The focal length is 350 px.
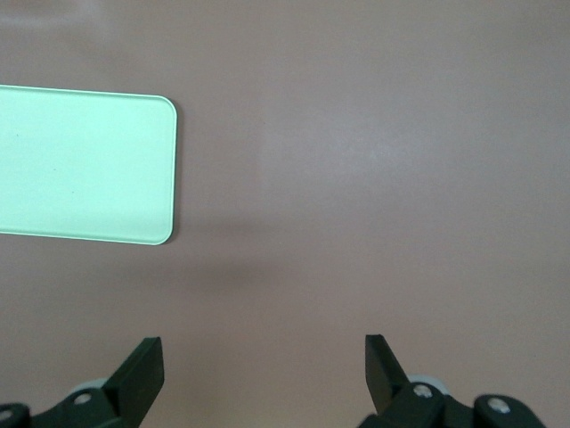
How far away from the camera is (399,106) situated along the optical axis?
23.55 inches

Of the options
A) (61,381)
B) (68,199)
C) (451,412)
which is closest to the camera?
(451,412)

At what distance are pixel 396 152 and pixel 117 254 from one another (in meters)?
0.55

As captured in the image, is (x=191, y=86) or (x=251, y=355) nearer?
(x=191, y=86)

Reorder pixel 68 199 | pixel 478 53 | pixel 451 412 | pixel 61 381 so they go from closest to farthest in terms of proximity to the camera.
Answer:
1. pixel 451 412
2. pixel 478 53
3. pixel 68 199
4. pixel 61 381

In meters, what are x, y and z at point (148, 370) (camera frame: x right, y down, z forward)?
(-0.054, 0.060, 0.133)

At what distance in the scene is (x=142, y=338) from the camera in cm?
65.9

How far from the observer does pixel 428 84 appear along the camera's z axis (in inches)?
23.32

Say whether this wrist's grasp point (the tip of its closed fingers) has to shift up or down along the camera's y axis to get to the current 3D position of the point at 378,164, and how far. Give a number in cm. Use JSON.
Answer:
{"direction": "up", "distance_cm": 15.0}

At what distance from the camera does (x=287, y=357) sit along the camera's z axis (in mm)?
653

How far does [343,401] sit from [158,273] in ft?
1.41

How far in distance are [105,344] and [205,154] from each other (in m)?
0.42

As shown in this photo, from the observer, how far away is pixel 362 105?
1.968 ft

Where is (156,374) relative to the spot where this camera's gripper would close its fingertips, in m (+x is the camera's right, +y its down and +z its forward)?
(-0.044, 0.007, -0.021)

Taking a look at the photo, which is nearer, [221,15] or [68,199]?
[221,15]

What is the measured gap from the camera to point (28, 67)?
611 millimetres

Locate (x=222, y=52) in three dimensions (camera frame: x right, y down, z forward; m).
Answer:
(-0.113, -0.285, 0.598)

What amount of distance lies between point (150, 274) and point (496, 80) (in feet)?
2.32

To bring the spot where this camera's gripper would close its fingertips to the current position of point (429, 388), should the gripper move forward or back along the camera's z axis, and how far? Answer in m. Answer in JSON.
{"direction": "back", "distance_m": 0.061}

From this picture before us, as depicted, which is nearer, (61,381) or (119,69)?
(119,69)

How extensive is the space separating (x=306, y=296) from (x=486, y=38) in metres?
0.55

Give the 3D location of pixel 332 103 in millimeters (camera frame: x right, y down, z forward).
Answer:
(79, -195, 601)

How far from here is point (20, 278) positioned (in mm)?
654

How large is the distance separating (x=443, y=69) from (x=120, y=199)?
2.024ft

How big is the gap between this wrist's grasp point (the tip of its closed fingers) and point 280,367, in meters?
0.54

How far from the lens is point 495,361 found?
0.64 m

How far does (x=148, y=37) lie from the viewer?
0.60 meters
